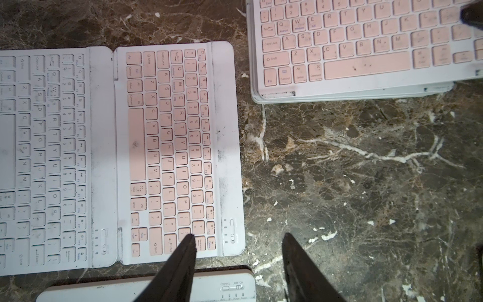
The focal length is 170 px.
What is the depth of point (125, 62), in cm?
20.9
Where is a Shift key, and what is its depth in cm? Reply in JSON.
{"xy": [277, 59], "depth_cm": 21.0}
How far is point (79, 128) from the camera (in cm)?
20.2
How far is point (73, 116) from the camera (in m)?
0.203
